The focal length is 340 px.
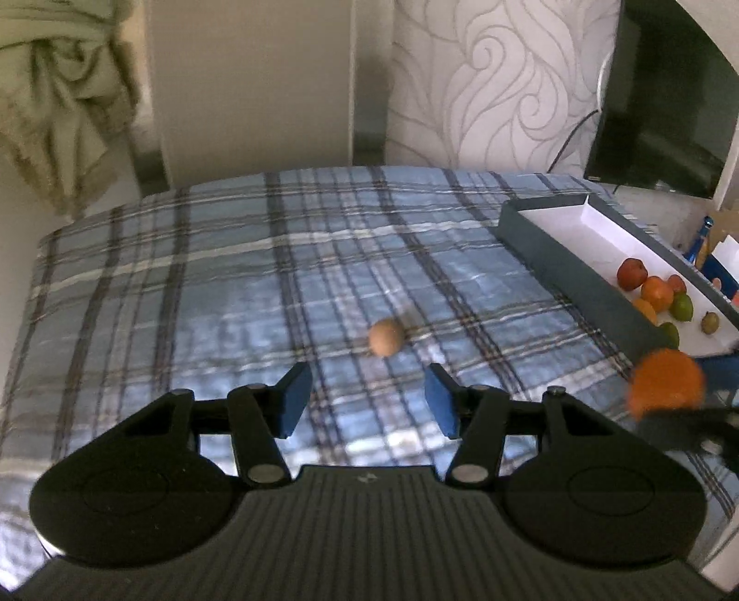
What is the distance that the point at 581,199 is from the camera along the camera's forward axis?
1.293 ft

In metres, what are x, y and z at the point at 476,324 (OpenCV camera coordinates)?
(0.084, 0.026, 0.258)

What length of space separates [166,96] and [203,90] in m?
0.056

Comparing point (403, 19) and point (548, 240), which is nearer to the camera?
point (548, 240)

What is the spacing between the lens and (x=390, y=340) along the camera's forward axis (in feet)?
0.736

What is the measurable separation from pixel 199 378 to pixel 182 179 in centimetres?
37.7

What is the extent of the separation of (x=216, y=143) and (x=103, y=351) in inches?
13.65

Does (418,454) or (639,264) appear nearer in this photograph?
(418,454)

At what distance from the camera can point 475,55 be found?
1.566ft

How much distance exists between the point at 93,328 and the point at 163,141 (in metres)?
0.312

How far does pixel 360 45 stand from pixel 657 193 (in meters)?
1.057

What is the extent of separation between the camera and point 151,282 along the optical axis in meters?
0.278

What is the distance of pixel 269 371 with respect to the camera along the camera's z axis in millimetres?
218

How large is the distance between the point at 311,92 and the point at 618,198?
0.873m

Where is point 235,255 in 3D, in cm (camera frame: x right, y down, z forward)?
(-12.7, -3.4, 31.3)

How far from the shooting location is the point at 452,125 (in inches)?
22.15

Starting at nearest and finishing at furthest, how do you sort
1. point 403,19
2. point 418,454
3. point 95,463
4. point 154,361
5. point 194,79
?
1. point 95,463
2. point 418,454
3. point 154,361
4. point 194,79
5. point 403,19

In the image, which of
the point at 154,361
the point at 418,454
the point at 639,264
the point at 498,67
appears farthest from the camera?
the point at 498,67

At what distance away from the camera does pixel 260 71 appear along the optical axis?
0.389 m

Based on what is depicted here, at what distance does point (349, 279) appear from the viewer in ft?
0.968

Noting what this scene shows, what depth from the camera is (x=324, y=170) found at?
396 millimetres

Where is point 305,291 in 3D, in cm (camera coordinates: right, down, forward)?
(-5.1, 0.0, 28.0)

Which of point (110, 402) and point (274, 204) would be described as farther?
point (274, 204)
